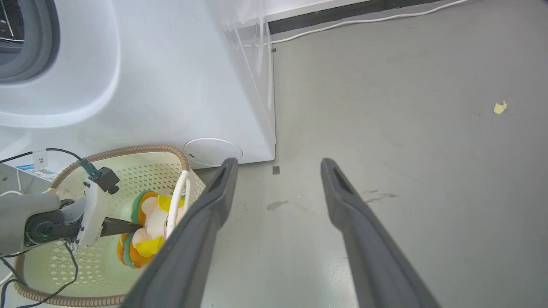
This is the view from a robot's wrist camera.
Prompt: What is the Euclidean distance between the washer at [171, 85] and the surface at [103, 112]? Measure in cm.
Response: about 13 centimetres

Prompt: Which lies at a shorter distance from the camera: the surface at [40, 53] or the surface at [326, 256]?
Response: the surface at [40, 53]

Prompt: Tell me which of the surface at [310, 274] and the washer at [171, 85] is more distant from the lens.
Response: the surface at [310, 274]

Prompt: Which sits closer to the camera, the surface at [61, 76] or the surface at [218, 16], in this frame?
Response: the surface at [218, 16]

Prompt: Determine whether the surface at [136, 22] or the surface at [103, 112] is closer to the camera.
Response: the surface at [136, 22]

Prompt: What's the distance between the surface at [326, 256] and the surface at [40, 53]? Measure in cm.
Response: about 51 centimetres

